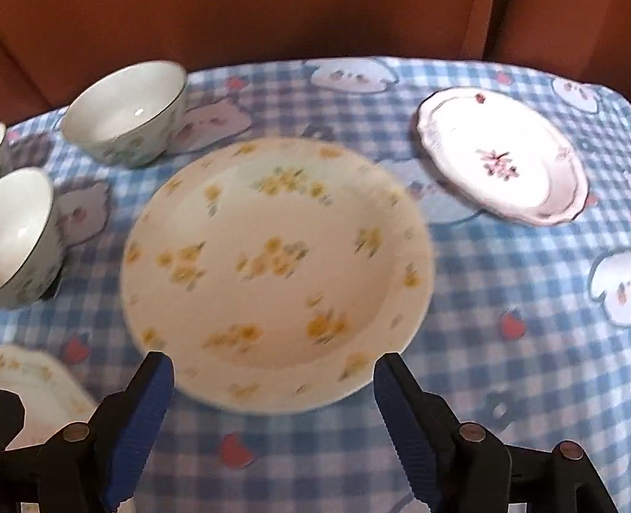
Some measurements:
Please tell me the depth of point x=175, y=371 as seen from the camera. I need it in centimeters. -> 19.0 cm.
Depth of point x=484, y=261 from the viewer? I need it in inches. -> 10.5 in.
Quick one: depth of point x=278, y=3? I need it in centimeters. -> 33.6 cm.
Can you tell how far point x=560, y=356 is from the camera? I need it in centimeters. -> 22.5 cm.
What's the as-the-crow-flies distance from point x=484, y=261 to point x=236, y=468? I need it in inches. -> 9.1 in.
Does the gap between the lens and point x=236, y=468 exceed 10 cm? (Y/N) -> Y.
